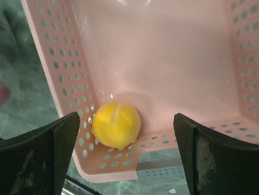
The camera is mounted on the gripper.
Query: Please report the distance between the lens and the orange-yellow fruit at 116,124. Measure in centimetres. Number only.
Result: 18.3
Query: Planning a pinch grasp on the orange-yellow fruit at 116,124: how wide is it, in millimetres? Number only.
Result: 60
